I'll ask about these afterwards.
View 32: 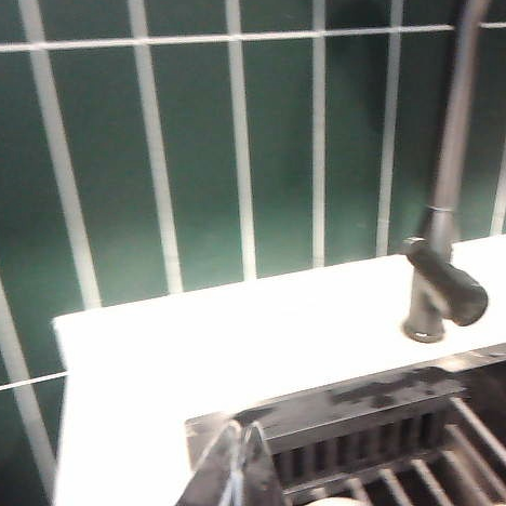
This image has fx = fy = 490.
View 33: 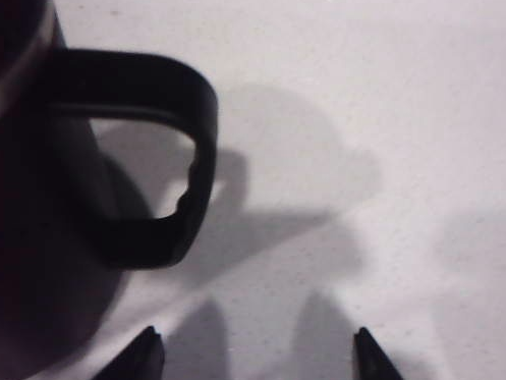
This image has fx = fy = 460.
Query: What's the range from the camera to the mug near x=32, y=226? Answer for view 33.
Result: I'd say 10.2 centimeters.
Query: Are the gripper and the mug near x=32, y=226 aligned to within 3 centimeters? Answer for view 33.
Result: No
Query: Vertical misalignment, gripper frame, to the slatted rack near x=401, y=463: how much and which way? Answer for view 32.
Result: Nudge it 30.9 centimeters down.
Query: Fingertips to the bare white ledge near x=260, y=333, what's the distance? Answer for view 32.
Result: Close to 43.4 centimeters.
